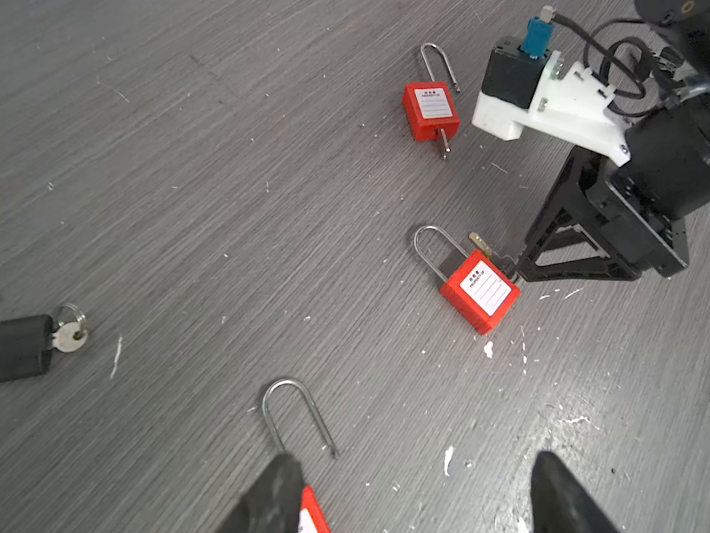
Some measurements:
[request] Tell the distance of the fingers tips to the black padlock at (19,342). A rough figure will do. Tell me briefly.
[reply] The gap is 264 mm.
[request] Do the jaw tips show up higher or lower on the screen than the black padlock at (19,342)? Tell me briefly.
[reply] The jaw tips are lower in the camera image.
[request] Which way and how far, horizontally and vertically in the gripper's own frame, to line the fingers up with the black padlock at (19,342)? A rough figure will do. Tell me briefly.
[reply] Move 220 mm left and 69 mm down.
